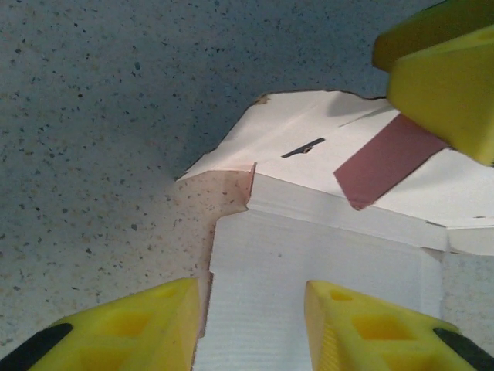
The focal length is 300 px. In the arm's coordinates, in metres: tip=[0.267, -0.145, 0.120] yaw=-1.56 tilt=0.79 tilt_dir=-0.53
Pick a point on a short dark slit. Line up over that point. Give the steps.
Short dark slit: at (302, 148)
Going straight down, the gripper lands at: (172, 267)
Offset right in the picture ≈ 0.051 m
Offset up in the picture ≈ 0.065 m
Picture right, in the arm's axes = (cos(yaw), sin(yaw)) = (cos(-1.56), sin(-1.56)) = (0.011, -1.000)
Picture up, in the arm's axes = (-sin(yaw), cos(yaw)) = (1.000, 0.011)
Move = offset right × picture right + offset up × picture up = 0.051 × (0.011, -1.000) + 0.065 × (1.000, 0.011) = (0.066, -0.050) m
Target = tip + move = (0.267, -0.145) + (0.066, -0.050) = (0.333, -0.195) m
Length of the move = √(0.066² + (-0.050)²) = 0.083 m
Lined up already (within 0.02 m)? 0.083 ≥ 0.02, so no
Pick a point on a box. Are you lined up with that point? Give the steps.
Box: at (309, 256)
Going straight down, the gripper lands at: (172, 267)
Offset right in the picture ≈ 0.105 m
Offset up in the picture ≈ 0.005 m
Picture right, in the arm's axes = (cos(yaw), sin(yaw)) = (cos(-1.56), sin(-1.56)) = (0.011, -1.000)
Picture up, in the arm's axes = (-sin(yaw), cos(yaw)) = (1.000, 0.011)
Move = offset right × picture right + offset up × picture up = 0.105 × (0.011, -1.000) + 0.005 × (1.000, 0.011) = (0.006, -0.105) m
Target = tip + move = (0.267, -0.145) + (0.006, -0.105) = (0.273, -0.250) m
Length of the move = √(0.006² + (-0.105)²) = 0.105 m
Lined up (within 0.02 m)? 0.105 ≥ 0.02, so no
